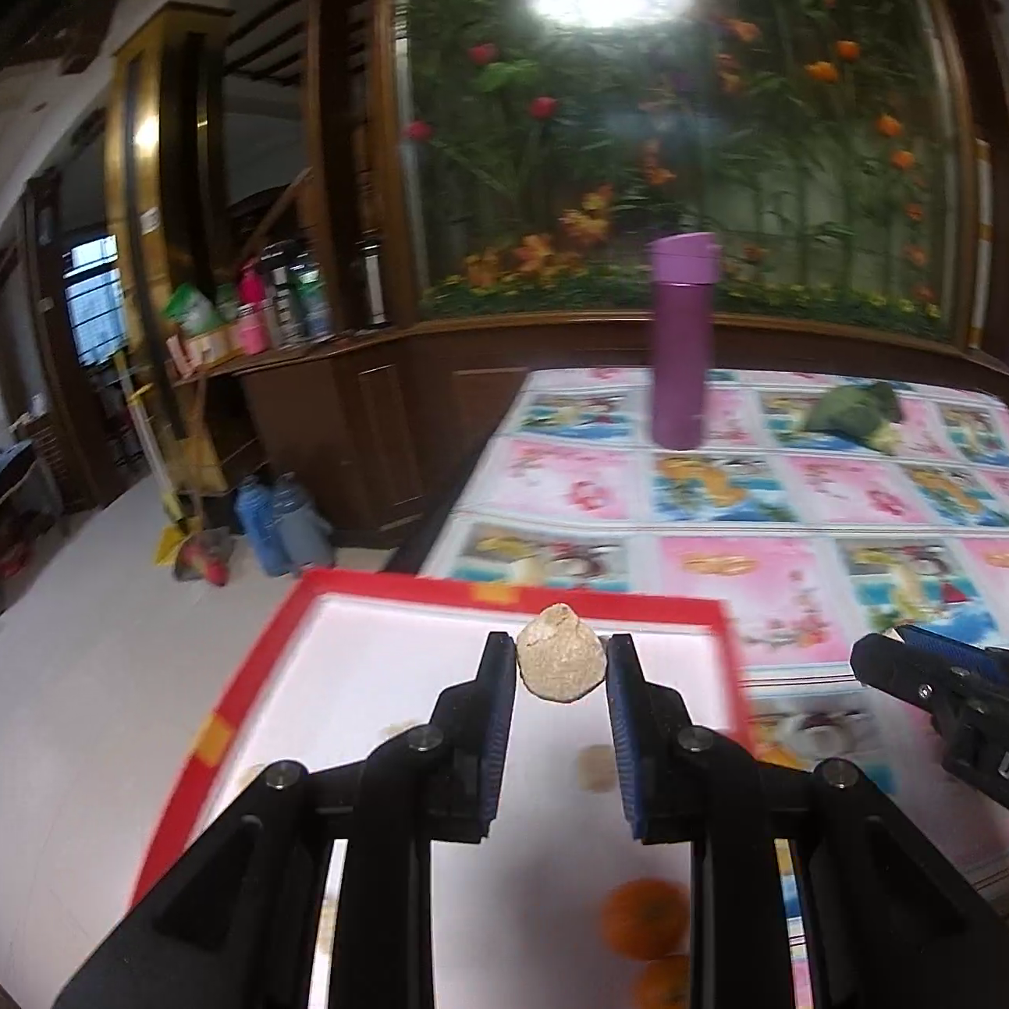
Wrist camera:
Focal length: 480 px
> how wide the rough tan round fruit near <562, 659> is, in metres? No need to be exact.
0.02 metres.
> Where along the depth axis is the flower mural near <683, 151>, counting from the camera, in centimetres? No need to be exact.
100 centimetres.
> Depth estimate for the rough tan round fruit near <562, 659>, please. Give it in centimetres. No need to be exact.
11 centimetres.
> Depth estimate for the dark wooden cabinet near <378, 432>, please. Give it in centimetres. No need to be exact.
145 centimetres.
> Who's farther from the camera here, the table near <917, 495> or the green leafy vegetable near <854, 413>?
The green leafy vegetable.
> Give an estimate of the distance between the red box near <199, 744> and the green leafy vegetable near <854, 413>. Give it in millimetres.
650 millimetres.
